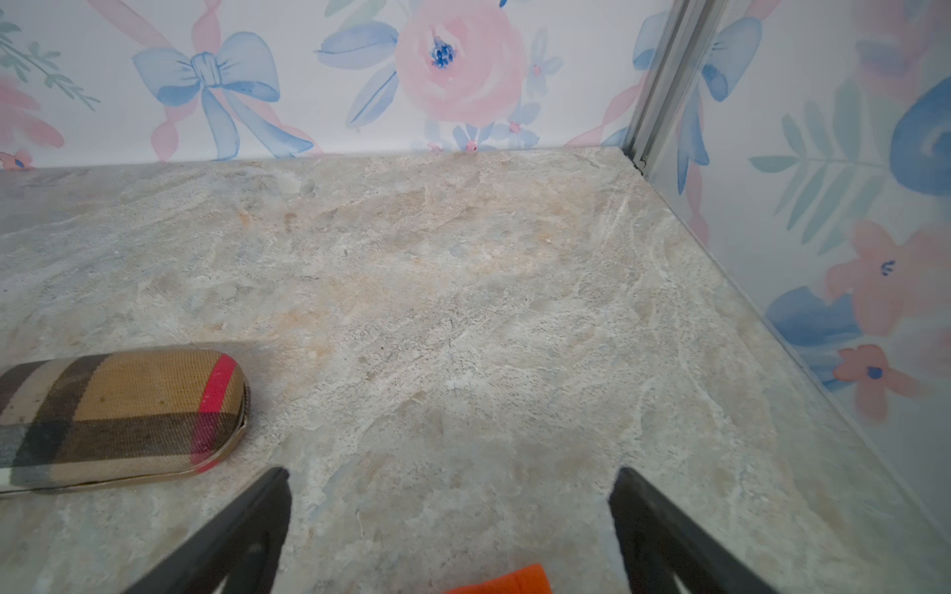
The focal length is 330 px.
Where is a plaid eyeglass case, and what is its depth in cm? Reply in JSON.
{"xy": [140, 415], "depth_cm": 16.6}
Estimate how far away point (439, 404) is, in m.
0.205
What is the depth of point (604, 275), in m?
0.276
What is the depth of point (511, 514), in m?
0.168
